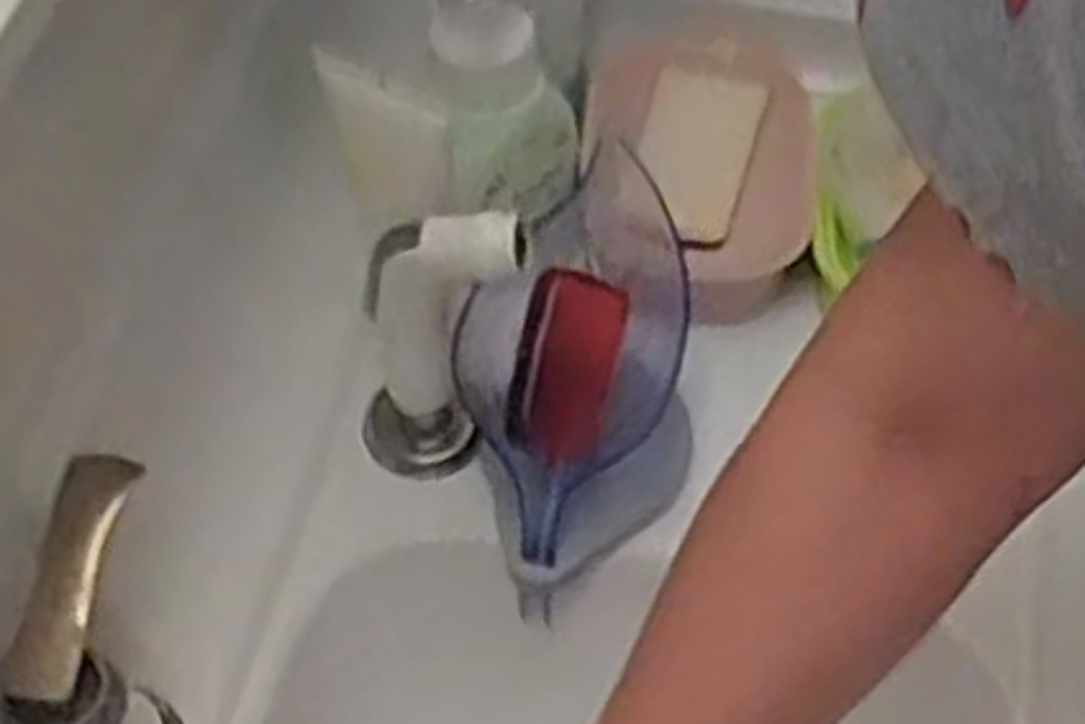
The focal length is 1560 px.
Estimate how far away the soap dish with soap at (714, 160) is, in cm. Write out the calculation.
Edges: (699, 31), (699, 321)
Real size ~ 13.7 cm
Apparent size = 321 - 31 = 290 px
Distance = focal length * real size / apparent size = 1560 * 13.7 / 290 = 73.7 cm
